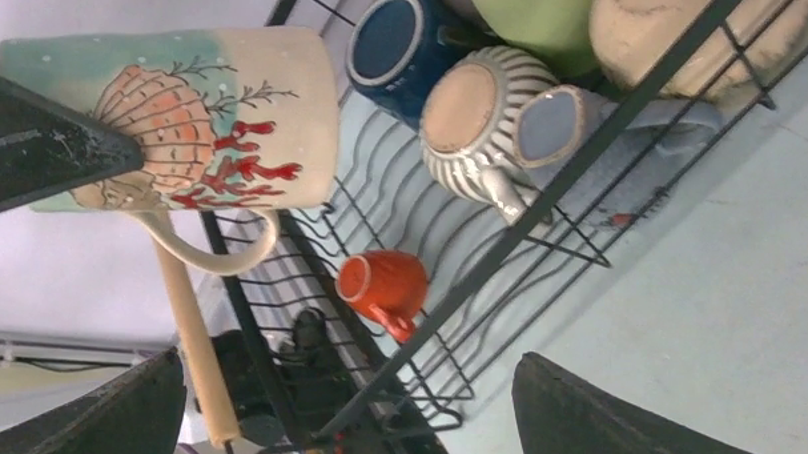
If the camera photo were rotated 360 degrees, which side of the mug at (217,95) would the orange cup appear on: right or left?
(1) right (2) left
(1) right
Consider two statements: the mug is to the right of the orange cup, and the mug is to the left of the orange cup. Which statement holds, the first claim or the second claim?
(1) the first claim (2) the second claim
(2) the second claim
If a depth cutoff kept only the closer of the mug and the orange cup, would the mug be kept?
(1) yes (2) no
(1) yes
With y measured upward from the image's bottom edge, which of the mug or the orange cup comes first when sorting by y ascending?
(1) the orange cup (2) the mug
(1) the orange cup
